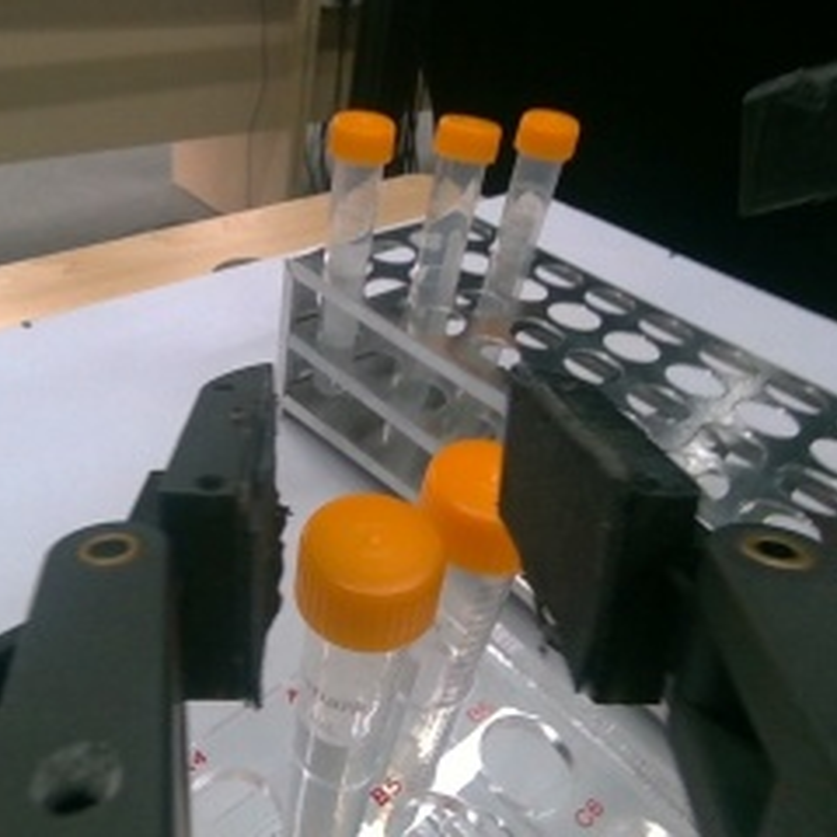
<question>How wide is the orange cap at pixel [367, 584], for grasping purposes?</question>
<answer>About 19 millimeters.</answer>
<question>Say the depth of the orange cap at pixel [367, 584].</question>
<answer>About 99 millimeters.</answer>
